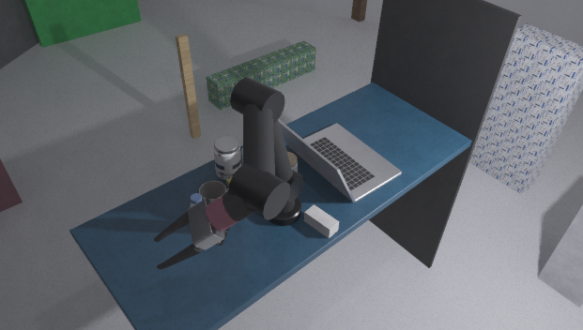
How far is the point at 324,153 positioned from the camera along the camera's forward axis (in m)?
1.659

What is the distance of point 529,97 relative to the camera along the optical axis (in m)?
2.383

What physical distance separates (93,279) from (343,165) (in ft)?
4.471

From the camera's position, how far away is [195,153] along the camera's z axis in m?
2.910

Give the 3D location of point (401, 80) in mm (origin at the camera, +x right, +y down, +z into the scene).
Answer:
(456, -353, 1901)

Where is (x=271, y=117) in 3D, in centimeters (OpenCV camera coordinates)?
(-4.3, -10.6, 105.0)

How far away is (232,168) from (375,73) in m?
0.836

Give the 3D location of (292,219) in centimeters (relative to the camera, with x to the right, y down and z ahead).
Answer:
(0.4, 16.5, 141.6)

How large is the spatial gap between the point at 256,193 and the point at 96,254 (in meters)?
0.663

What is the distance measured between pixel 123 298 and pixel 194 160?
1.662m

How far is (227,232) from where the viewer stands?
140.5cm

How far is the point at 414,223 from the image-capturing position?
2.238 metres

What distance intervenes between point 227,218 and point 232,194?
0.167 ft

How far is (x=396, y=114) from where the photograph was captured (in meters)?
1.863

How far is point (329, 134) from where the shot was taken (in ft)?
5.709

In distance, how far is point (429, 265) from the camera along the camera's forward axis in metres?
2.289

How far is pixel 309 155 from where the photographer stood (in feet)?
4.880

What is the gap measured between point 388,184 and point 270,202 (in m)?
0.739
